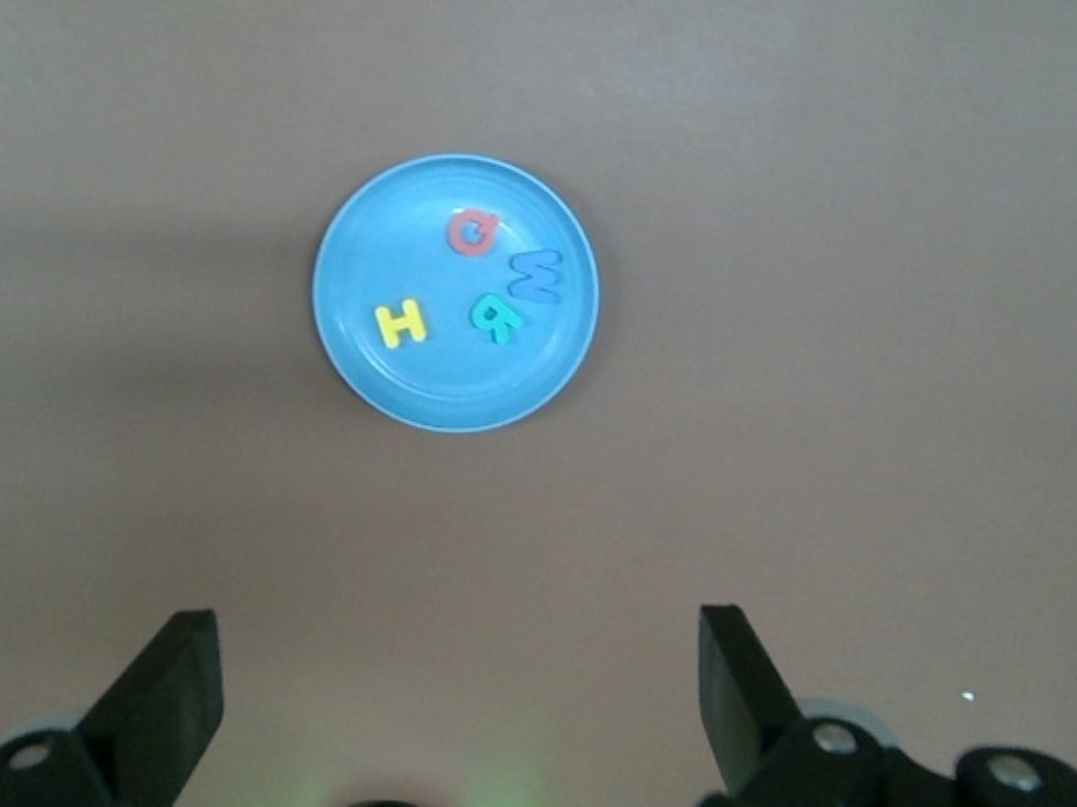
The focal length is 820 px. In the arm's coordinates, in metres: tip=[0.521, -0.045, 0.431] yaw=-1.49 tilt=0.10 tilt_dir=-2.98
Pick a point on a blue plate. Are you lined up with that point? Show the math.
Blue plate: pixel (365, 363)
Going straight down, the gripper lands at: (488, 277)
Offset right in the image ≈ -0.090 m
Offset up in the image ≈ -0.060 m
Image right, in the arm's axes = (cos(yaw), sin(yaw)) = (cos(-1.49), sin(-1.49)) = (0.081, -0.997)
Image up, in the arm's axes = (-sin(yaw), cos(yaw)) = (0.997, 0.081)
Move = offset right · image right + offset up · image up = -0.090 · (0.081, -0.997) + (-0.060) · (0.997, 0.081) = (-0.067, 0.085) m
Goal = tip + move = (0.521, -0.045) + (-0.067, 0.085) = (0.454, 0.040) m
Distance to move = √((-0.067)² + 0.085²) = 0.108 m
Lined up (within 0.02 m)? 0.108 ≥ 0.02, so no
